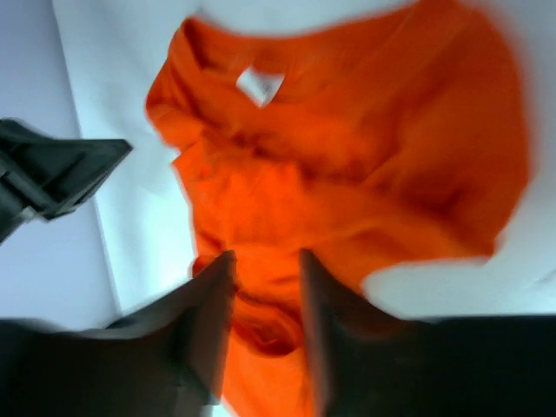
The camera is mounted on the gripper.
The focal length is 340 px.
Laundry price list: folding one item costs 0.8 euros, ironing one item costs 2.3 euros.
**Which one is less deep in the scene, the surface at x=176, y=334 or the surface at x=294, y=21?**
The surface at x=176, y=334

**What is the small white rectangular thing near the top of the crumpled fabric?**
It looks like a clothing tag

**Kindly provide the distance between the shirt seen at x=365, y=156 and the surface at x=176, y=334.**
0.15 meters

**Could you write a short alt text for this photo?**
A robot gripper hovers over a crumpled orange garment lying on a pale surface.

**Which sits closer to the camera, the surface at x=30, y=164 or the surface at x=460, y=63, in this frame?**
The surface at x=460, y=63

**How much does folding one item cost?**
0.8 euros

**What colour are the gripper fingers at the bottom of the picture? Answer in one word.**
Black

